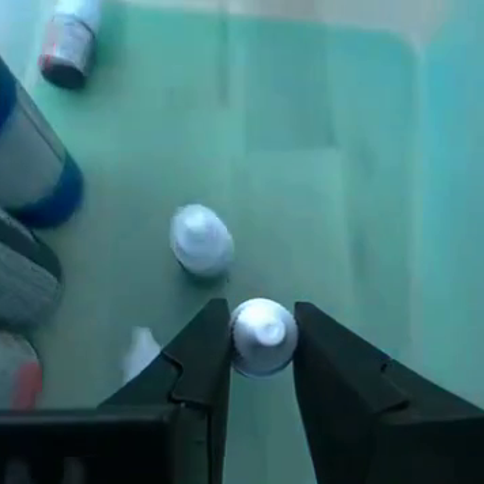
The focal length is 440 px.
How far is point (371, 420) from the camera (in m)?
0.062
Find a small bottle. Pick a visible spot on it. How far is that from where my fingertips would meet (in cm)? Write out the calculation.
Where the fingertips would meet: at (270, 326), depth ≈ 11.0 cm
Small bottle: at (74, 25), depth ≈ 19.0 cm
Forward = object depth - fingertip depth = 19.0 - 11.0 = 8.0 cm
Right of the fingertips ≈ -7.8 cm
Down from the fingertips ≈ -11.6 cm
Total distance = √(forward² + right² + down²) = √(8.0² + (-7.8)² + (-11.6)²) = 16.1 cm
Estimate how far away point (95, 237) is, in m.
0.173
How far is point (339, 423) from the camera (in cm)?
7.3
